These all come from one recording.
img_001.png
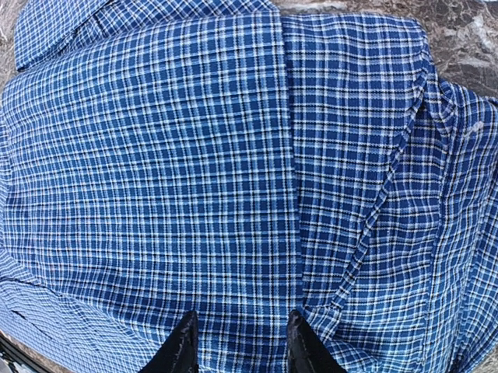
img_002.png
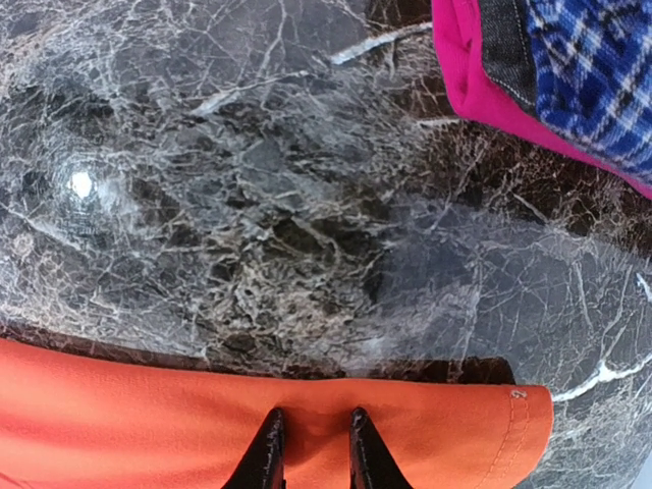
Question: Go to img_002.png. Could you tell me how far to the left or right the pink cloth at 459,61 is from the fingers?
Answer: The lateral move that lines the hand up with the pink cloth at 459,61 is 1.4 in to the right.

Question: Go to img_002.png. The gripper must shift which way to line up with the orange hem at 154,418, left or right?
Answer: To bring the tool in line with the orange hem at 154,418, nudge it left.

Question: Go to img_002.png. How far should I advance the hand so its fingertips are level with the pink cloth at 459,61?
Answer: Along the gripper's pointing direction, the pink cloth at 459,61 lies ahead of the fingertips by 1.1 in.

